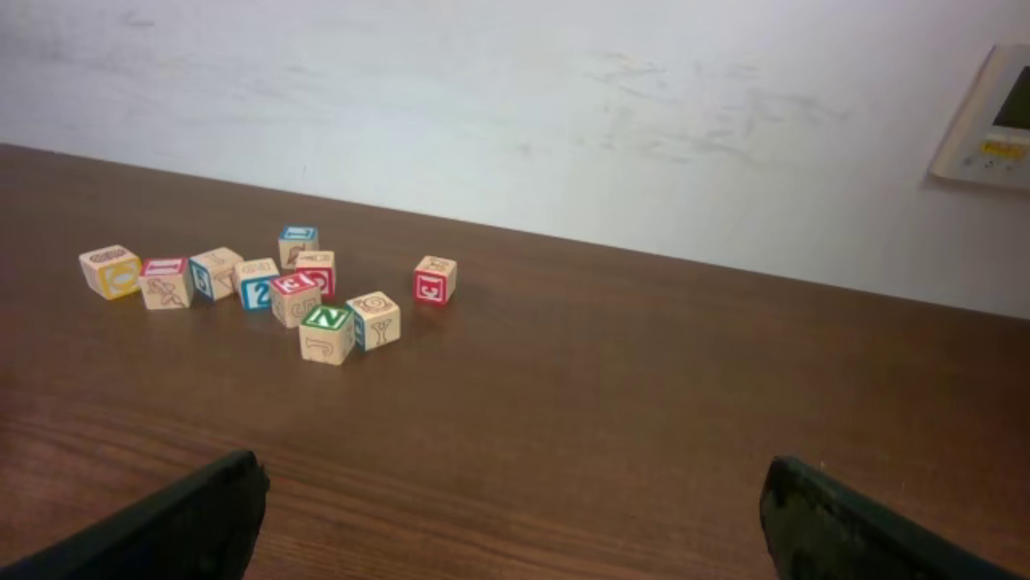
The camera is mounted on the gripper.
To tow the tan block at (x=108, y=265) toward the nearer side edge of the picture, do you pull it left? Yes
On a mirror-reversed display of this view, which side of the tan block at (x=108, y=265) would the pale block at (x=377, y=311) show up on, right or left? Left
